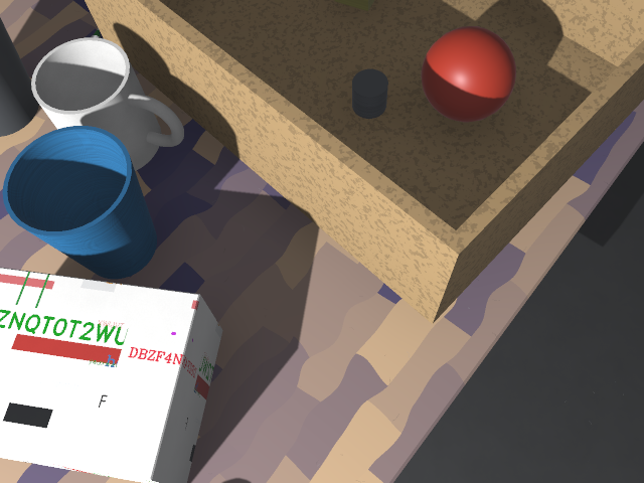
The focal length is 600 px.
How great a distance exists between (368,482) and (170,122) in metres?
0.293

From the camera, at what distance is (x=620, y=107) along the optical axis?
0.432 metres

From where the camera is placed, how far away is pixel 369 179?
0.351 m

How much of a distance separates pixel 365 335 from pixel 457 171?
15.6 centimetres

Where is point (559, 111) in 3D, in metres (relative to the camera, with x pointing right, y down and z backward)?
(0.201, -0.110, -0.509)

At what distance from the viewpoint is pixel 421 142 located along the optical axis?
502 mm

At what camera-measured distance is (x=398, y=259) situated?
1.301 ft

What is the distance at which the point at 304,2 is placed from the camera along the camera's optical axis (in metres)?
0.579

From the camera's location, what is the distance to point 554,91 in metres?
0.519

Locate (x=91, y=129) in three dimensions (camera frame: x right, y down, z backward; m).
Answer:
(-0.155, -0.075, -0.403)

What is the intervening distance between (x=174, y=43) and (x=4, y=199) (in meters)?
0.158

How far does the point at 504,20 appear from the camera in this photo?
0.557 metres

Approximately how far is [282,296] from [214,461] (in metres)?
0.124

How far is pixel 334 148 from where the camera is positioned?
0.362 meters

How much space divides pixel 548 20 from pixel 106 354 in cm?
46.8

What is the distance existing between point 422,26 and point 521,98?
0.117 metres

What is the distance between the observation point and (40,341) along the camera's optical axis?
14.33 inches

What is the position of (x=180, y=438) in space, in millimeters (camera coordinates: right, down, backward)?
(-87, 121, -369)
